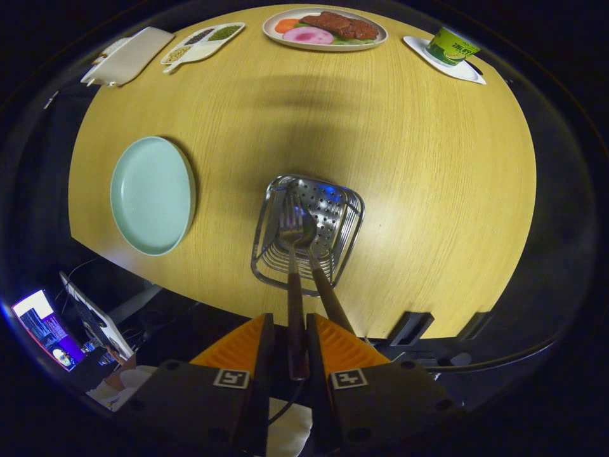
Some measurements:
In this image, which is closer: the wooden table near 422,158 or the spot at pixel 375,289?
The wooden table near 422,158.
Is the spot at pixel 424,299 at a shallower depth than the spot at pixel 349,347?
No.
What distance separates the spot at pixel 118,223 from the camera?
26.4 cm.
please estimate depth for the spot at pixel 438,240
24.1 cm.
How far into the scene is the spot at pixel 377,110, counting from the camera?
21.0 cm.
